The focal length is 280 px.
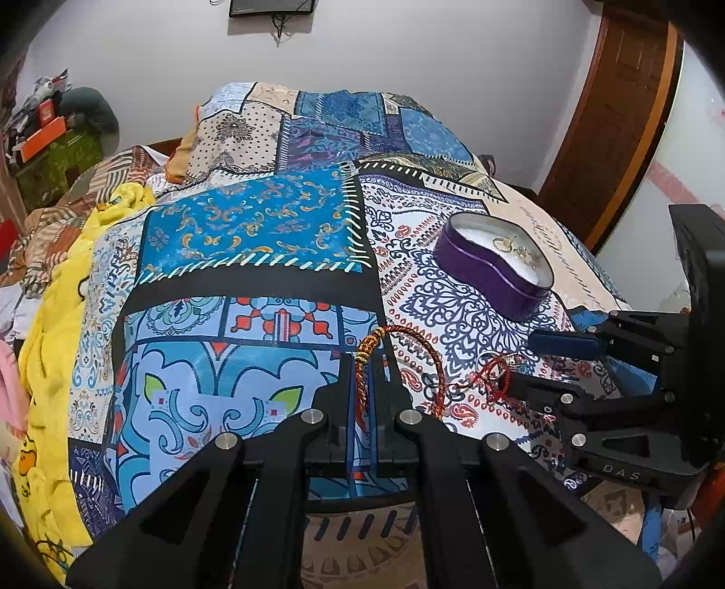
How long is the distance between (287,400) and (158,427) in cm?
7.2

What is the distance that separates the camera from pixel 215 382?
0.12 m

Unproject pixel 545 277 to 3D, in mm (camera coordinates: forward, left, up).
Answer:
(188, -145, 12)

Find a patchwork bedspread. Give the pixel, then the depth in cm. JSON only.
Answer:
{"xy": [254, 218], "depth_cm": 22.9}

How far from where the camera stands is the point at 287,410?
12.9 centimetres

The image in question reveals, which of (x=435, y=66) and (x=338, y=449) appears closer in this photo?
(x=338, y=449)

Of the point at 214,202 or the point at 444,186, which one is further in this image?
the point at 444,186

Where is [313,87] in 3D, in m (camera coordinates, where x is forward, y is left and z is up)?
(1.146, 0.257, 1.061)

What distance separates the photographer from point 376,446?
7.0 cm

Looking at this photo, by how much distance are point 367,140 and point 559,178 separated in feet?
6.12

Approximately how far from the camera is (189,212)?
213 millimetres

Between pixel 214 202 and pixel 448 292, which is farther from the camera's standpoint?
pixel 214 202

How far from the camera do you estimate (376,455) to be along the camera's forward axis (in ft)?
0.22

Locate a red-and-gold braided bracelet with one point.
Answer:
[410, 358]

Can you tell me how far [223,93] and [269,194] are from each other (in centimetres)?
56.6

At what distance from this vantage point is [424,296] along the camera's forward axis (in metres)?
0.20

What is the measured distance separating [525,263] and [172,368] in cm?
26.6

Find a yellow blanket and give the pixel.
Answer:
(50, 326)

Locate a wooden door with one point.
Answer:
(607,123)

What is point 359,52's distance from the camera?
1.03 meters

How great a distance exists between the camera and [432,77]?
118.9 centimetres
